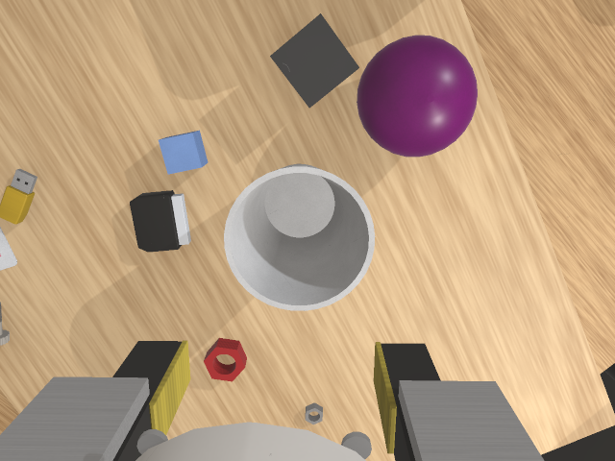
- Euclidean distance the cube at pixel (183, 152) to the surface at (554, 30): 24.2 cm
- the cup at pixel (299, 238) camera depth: 33.0 cm
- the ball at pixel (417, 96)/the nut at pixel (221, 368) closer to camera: the ball
